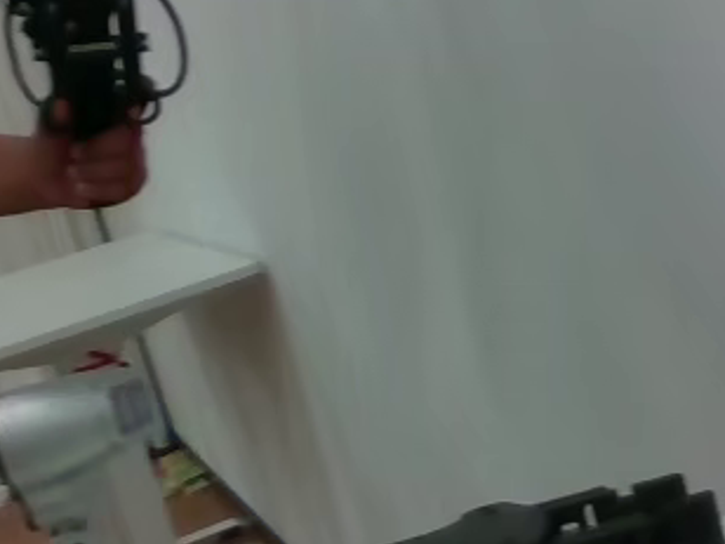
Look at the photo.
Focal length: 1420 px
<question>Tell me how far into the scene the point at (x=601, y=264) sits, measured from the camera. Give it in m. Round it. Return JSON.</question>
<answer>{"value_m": 1.1}</answer>
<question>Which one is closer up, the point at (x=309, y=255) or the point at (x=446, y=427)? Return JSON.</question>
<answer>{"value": "point at (x=446, y=427)"}</answer>
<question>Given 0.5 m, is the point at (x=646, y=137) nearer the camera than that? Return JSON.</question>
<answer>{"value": false}</answer>
